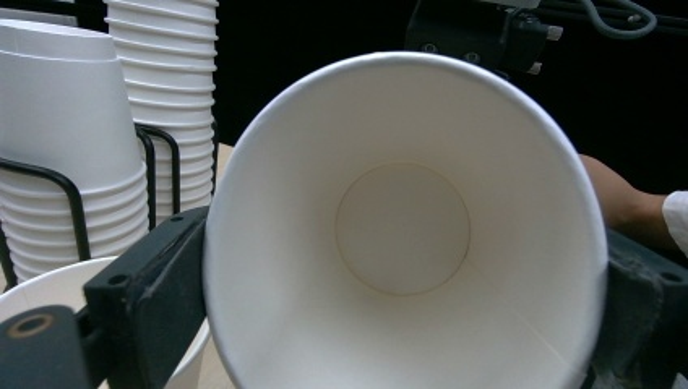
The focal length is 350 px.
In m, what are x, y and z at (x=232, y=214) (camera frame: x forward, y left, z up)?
(0.078, 0.024, -0.004)

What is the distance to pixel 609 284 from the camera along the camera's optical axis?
0.212 feet

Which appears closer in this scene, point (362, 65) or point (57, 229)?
point (362, 65)

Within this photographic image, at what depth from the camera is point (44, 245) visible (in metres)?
0.219

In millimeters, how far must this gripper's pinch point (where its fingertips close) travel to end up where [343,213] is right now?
12

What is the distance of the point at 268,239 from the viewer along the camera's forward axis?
8.9 cm

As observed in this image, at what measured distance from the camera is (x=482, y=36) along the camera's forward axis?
0.459 feet

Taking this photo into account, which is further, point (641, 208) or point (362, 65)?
point (641, 208)

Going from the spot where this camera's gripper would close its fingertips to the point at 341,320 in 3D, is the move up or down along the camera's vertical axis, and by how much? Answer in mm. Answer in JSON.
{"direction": "down", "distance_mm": 28}

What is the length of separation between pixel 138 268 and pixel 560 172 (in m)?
0.080

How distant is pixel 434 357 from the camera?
9.1 centimetres

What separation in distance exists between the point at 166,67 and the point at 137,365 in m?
0.268

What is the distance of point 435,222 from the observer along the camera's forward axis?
0.116 metres

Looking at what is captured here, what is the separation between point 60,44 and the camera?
0.189 metres

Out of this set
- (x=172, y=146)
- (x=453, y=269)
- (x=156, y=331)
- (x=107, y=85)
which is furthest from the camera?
(x=172, y=146)

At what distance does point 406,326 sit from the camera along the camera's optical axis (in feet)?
0.336

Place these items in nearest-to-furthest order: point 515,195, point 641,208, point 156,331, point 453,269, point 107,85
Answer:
point 156,331 → point 515,195 → point 453,269 → point 107,85 → point 641,208

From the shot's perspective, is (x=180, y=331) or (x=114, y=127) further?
(x=114, y=127)

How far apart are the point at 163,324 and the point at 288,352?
1.28 inches

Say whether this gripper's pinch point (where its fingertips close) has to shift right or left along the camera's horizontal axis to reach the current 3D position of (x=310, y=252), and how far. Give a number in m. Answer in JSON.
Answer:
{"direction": "left", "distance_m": 0.020}

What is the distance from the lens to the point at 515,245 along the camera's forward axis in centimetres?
8.6

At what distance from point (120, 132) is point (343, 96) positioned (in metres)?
0.212

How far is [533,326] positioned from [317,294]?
0.055 m

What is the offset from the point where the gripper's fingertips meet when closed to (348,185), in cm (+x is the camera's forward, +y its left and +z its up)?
(0.2, 0.8, 1.1)

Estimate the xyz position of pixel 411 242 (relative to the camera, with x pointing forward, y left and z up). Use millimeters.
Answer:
(119, -23, -16)

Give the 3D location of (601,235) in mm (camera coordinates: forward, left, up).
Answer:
(66, -48, -8)

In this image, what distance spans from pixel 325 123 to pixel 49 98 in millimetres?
197
